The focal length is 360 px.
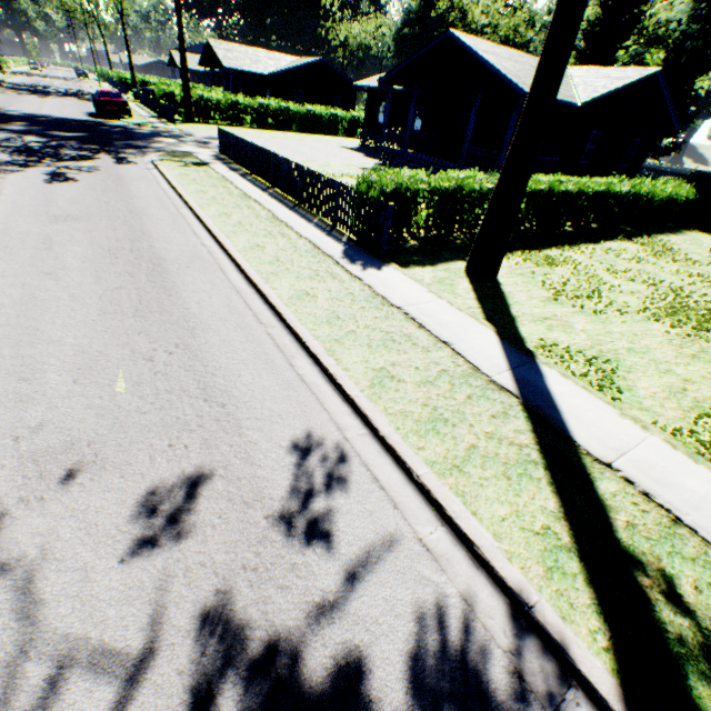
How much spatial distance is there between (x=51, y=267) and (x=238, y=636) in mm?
7198

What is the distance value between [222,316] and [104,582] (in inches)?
159

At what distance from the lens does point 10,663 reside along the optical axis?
224 centimetres

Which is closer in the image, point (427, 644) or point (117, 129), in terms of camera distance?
point (427, 644)

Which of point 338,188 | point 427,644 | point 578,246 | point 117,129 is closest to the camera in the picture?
point 427,644

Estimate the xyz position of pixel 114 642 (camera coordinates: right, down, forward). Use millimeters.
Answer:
(-1615, 1928, 2387)

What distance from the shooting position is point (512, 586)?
2900 millimetres

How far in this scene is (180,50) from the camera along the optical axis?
2781 centimetres

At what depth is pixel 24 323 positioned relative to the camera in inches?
199

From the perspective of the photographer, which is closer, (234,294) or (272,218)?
(234,294)

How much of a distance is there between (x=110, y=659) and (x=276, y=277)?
19.7 ft

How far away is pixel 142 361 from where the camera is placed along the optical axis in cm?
473

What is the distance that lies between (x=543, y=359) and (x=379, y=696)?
5080 millimetres

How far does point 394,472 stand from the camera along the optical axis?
3809 mm

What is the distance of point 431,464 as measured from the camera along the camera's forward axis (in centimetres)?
380

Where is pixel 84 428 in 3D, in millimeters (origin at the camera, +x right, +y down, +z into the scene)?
(-2858, 769, 3756)

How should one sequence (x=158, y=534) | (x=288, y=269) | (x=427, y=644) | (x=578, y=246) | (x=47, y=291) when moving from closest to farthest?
(x=427, y=644) < (x=158, y=534) < (x=47, y=291) < (x=288, y=269) < (x=578, y=246)

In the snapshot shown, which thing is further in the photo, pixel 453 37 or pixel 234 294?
pixel 453 37

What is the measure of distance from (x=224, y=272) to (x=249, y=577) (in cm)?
596

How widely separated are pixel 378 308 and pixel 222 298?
9.29 ft

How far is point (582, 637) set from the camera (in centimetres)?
267

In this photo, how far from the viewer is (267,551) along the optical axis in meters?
2.99

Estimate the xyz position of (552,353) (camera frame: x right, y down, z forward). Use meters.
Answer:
(3.47, -0.03, 6.25)
